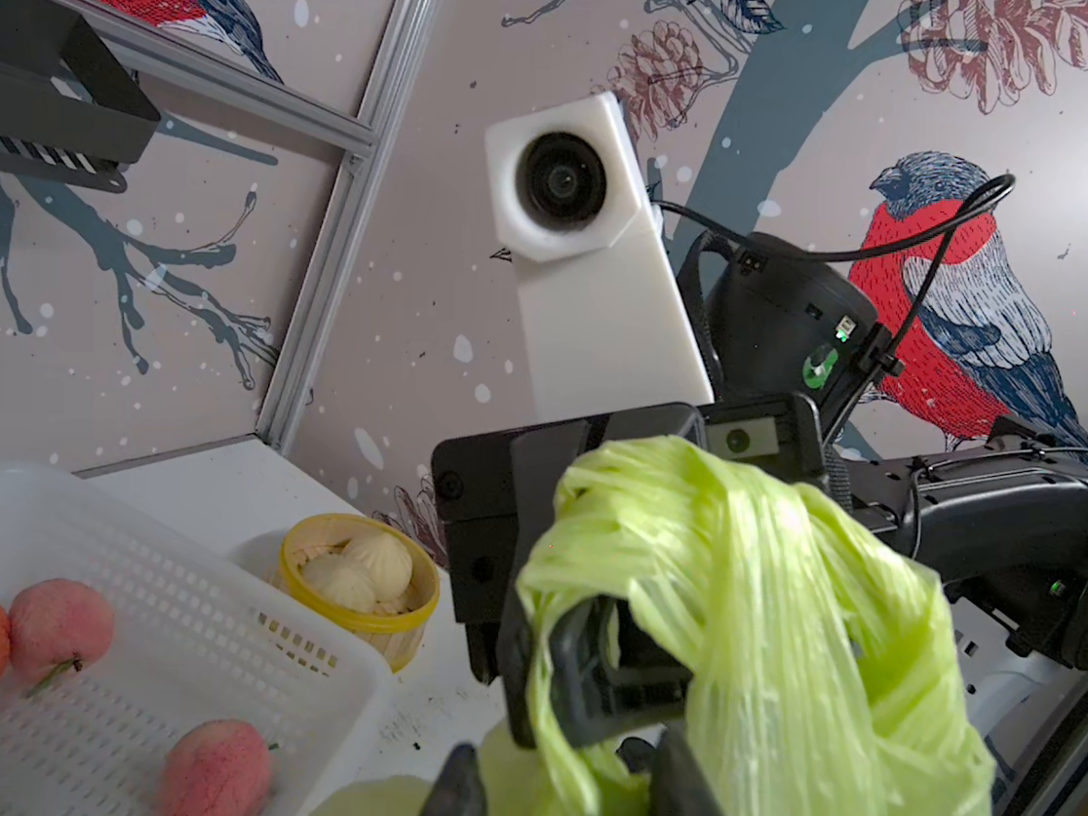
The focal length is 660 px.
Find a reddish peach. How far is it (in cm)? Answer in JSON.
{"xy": [58, 614], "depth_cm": 45.3}
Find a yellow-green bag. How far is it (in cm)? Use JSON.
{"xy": [844, 760], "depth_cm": 9.7}
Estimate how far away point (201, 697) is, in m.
0.50
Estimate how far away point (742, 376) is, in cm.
23.4
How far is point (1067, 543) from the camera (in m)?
0.35
